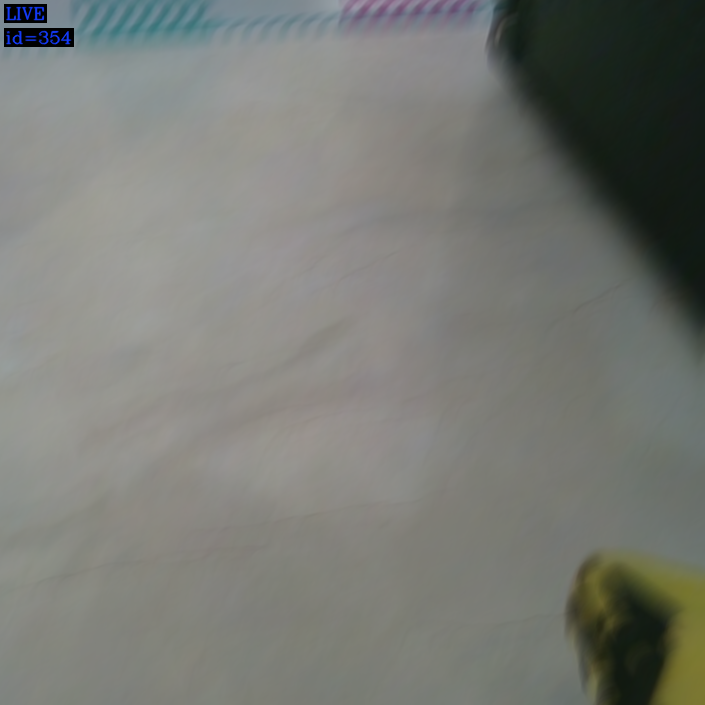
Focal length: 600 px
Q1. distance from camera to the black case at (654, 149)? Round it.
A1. The black case at (654, 149) sits about 0.20 metres away.

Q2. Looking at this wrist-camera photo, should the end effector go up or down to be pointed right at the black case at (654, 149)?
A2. That's a move up.

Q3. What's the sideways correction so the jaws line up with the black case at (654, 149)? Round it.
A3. Close to 0.13 metres to the right.

